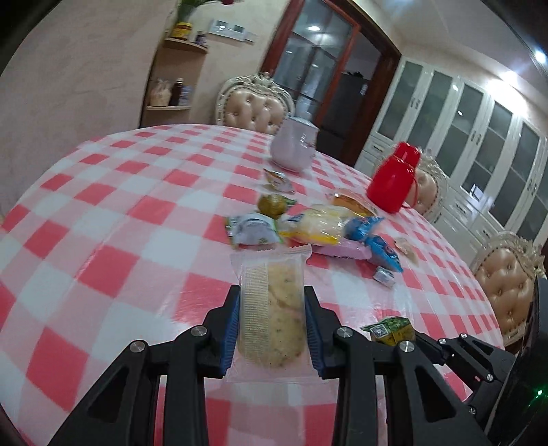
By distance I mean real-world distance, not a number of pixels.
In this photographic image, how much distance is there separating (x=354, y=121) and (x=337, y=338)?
3.006 meters

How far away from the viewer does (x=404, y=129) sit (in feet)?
6.313

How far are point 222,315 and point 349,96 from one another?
3.256 metres

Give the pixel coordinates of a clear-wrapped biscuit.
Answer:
(272, 309)

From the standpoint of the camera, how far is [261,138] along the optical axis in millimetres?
834

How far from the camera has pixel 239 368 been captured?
0.103m

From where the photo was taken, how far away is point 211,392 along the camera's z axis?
0.390 ft

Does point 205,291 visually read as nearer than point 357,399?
No

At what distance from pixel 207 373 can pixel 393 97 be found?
308.8cm

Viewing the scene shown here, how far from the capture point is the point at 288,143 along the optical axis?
20.52 inches

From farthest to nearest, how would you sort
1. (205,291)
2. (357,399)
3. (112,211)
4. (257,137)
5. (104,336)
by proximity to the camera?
(257,137), (112,211), (205,291), (104,336), (357,399)

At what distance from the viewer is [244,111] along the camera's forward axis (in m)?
1.200

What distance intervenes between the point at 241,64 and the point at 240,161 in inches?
49.36

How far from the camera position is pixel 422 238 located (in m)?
0.551

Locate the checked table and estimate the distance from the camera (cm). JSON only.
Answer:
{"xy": [103, 213], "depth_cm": 21.5}

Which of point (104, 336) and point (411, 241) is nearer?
point (104, 336)

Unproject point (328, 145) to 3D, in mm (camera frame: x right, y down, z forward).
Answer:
(812, -1304, 2721)

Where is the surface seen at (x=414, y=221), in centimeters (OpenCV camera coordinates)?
(56.8, -6.4, 69.3)

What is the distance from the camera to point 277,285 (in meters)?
0.125
